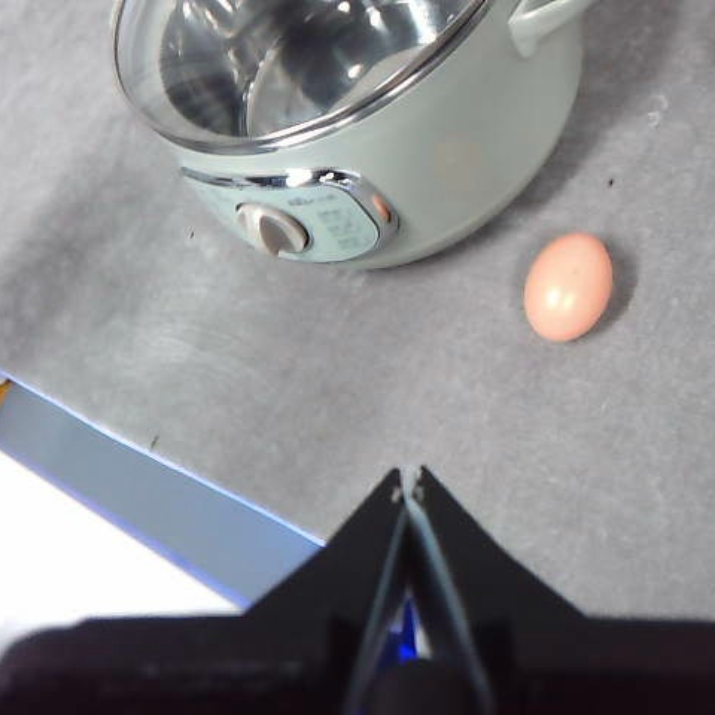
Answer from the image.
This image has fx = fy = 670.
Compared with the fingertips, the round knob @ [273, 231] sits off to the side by 2.8 in left.
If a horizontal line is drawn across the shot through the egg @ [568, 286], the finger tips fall below it.
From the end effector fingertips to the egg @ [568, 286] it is 8.9 in.
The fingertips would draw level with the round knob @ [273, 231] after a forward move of 9.3 in.
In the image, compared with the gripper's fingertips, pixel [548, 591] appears lower.
